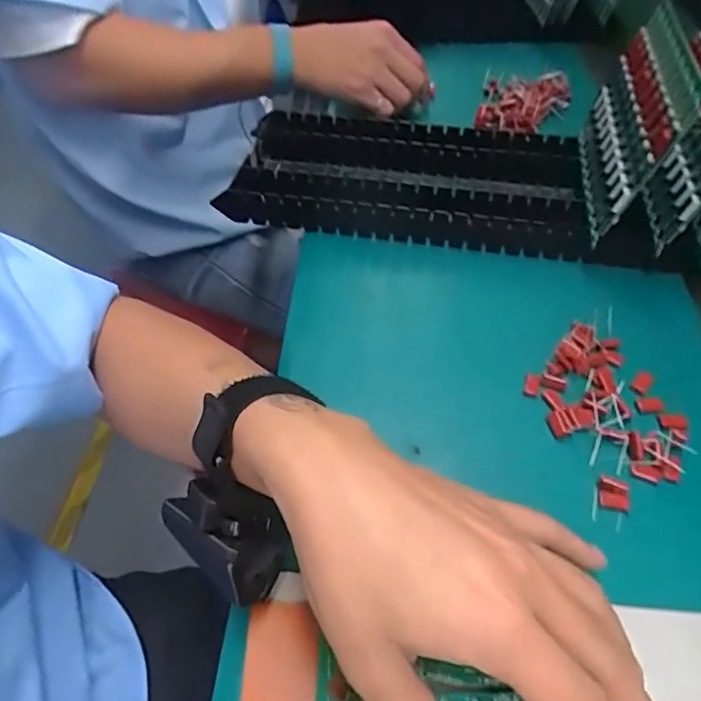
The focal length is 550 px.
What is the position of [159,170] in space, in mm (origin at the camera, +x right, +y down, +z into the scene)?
(-225, -212, 650)

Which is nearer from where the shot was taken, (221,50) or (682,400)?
(682,400)

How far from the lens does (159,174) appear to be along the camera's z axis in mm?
651

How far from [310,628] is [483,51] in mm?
657

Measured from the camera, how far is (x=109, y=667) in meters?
0.410

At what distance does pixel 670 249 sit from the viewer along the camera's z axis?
1.373ft

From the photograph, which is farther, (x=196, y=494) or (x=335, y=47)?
(x=335, y=47)

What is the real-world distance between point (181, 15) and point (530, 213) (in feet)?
1.343

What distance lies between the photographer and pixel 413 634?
0.196 metres

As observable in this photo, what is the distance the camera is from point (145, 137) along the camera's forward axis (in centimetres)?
65.4

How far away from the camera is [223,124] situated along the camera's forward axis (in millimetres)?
626

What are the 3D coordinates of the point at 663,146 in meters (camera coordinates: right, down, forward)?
(0.202, -0.132, 0.355)

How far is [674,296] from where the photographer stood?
39.6cm

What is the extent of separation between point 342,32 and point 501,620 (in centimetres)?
53.9

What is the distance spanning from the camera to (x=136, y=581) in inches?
19.56

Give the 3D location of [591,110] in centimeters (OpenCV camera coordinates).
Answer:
(21.5, -21.4, 48.9)

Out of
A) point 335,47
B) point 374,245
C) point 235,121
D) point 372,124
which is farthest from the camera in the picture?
point 235,121

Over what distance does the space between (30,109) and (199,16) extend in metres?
0.205

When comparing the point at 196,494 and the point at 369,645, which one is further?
the point at 196,494

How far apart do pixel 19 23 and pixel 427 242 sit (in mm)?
379

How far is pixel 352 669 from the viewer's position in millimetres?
203

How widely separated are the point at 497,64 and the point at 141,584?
2.188 ft

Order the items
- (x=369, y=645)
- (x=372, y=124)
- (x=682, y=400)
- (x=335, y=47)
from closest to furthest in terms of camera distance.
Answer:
(x=369, y=645) → (x=682, y=400) → (x=372, y=124) → (x=335, y=47)
